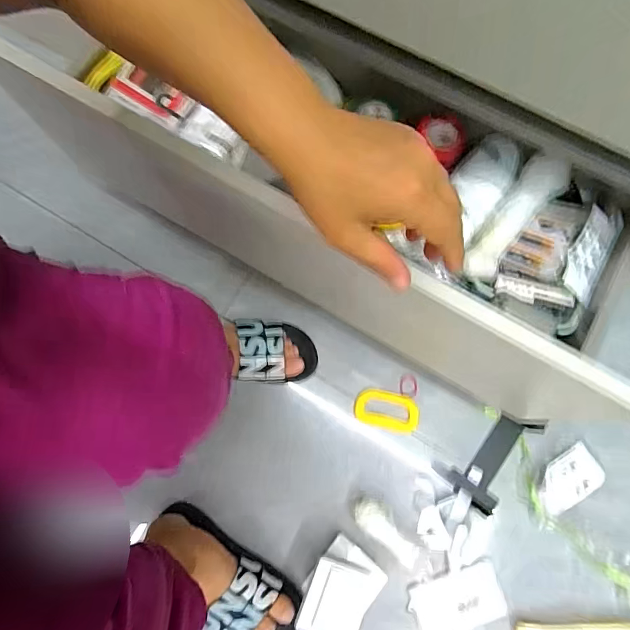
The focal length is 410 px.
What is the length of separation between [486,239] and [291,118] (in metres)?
0.378

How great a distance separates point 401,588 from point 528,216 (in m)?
0.580

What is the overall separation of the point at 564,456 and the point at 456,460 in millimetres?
174

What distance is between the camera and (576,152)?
0.435m

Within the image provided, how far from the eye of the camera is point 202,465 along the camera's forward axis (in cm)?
67.9

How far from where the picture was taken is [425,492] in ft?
2.152

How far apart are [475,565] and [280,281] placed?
54.3cm

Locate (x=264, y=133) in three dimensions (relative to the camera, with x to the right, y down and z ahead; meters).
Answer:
(-0.029, -0.104, 0.236)

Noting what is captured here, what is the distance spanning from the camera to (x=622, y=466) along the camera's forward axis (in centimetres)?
67.9

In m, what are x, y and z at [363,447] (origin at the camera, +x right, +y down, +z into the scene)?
(0.080, 0.220, 0.682)

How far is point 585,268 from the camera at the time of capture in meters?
0.533

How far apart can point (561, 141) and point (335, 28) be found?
28.5 centimetres

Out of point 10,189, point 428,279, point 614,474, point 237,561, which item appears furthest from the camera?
point 10,189

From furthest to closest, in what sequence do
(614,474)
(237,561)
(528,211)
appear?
(614,474)
(237,561)
(528,211)

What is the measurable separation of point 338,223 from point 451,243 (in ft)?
0.233

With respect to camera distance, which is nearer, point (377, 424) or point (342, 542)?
point (342, 542)

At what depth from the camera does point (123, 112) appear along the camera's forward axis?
0.431 metres

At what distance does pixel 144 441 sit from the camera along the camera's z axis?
0.279m

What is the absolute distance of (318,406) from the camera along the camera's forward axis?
0.701 metres

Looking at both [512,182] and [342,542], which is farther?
[342,542]

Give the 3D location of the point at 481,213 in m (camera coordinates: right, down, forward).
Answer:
(0.228, -0.139, 0.561)

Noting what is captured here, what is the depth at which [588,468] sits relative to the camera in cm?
66.6
